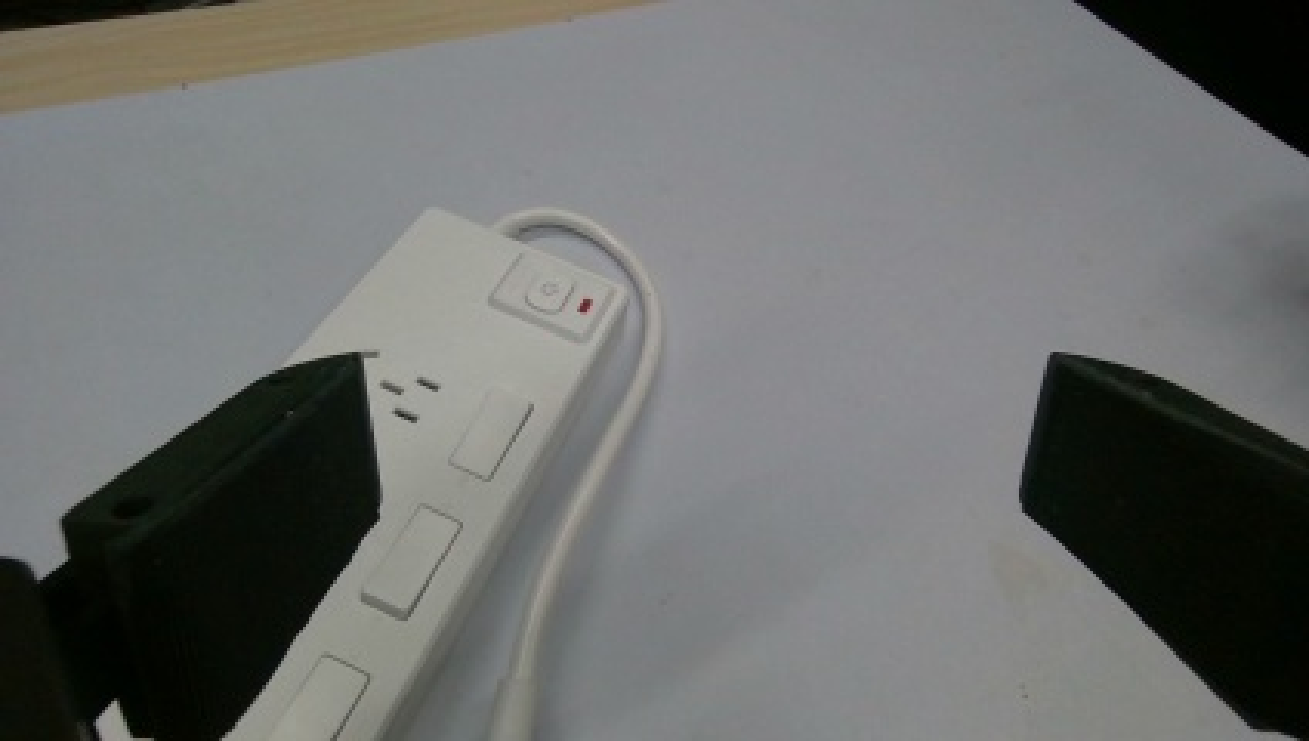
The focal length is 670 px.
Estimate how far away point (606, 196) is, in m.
0.308
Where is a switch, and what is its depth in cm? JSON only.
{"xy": [396, 581], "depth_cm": 17.7}
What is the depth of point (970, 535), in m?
0.242
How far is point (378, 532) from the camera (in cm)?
18.5
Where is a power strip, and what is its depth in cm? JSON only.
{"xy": [480, 322], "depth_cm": 23.0}
